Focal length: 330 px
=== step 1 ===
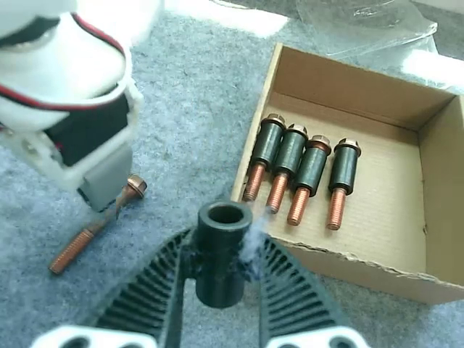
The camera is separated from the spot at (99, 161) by 12.8 centimetres.
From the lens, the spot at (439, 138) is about 26.0 centimetres away.
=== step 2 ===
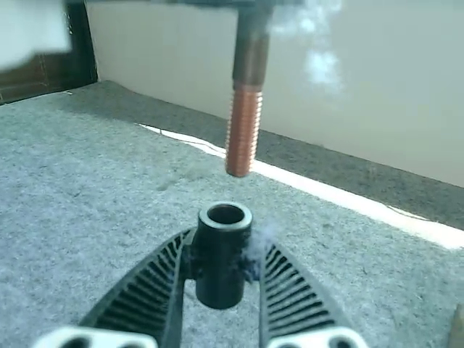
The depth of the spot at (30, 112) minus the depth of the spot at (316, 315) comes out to 48.8 centimetres.
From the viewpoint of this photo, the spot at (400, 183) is 41.8 centimetres away.
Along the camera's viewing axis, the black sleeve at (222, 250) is 10.4 centimetres out.
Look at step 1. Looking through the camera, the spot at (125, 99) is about 12.1 centimetres away.
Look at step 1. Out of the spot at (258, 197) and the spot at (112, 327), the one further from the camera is the spot at (258, 197).
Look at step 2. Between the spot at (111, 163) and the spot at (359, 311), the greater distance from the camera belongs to the spot at (111, 163).
